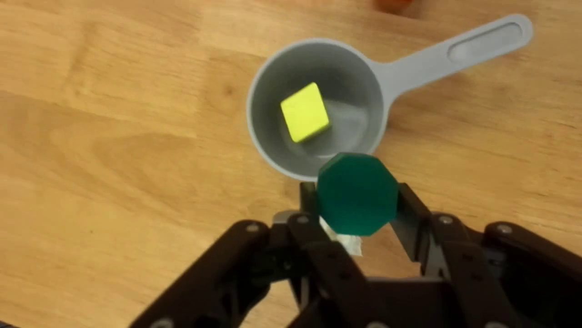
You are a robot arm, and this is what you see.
Next: the green block at column 357, row 197 or the yellow block at column 304, row 112, which is closer to the camera?
=> green block
How far is the yellow block at column 304, row 112 from the green block at column 357, row 197? I need it in centimetres. No need to be exact. Leave out the unit.
=> 9
Is the point at column 222, row 272 located more distant from the camera compared to the point at column 142, row 167? (Y/N)
=> N
Let me check the distance from the point at column 91, row 229 to the point at column 145, row 64. I need it in centimetres. No need to be exact. Leave out the unit.
=> 16
Find the distance between the point at column 373, row 222 and the camera. I need it in centimetres. No need to be exact. Leave out the unit.
=> 16
Which is closer: the point at column 145, row 64, the point at column 419, row 286?
=> point at column 419, row 286
